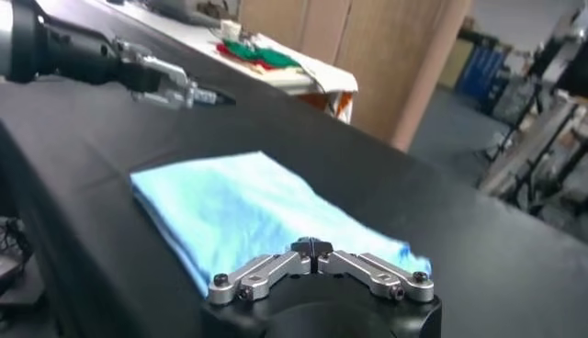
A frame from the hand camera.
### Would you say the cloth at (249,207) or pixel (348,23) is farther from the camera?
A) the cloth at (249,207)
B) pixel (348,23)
B

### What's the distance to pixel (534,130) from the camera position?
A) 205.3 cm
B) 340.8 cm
A

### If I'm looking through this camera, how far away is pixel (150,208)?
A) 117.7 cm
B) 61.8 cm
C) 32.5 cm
C

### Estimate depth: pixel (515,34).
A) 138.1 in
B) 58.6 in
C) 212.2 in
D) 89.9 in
C

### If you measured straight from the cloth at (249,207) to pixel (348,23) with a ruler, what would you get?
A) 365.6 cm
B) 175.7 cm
B

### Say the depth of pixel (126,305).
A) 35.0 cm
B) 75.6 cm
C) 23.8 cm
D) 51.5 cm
C

